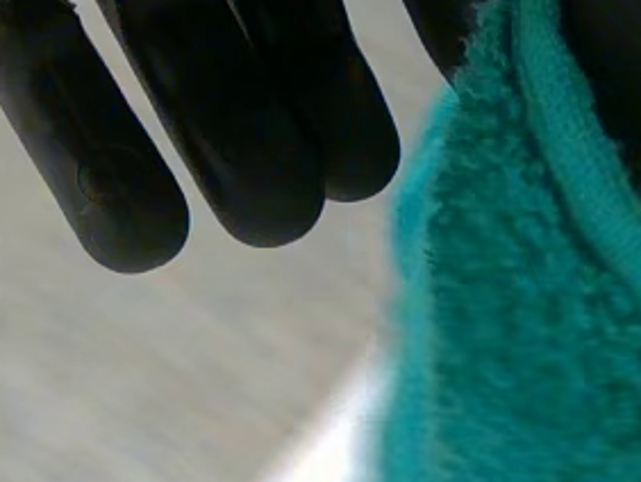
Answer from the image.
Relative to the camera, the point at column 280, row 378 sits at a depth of fifty-nine centimetres.
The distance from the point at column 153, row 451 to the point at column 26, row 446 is eight centimetres.
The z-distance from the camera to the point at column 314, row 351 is fifty-nine centimetres.
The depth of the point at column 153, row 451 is fifty-eight centimetres.
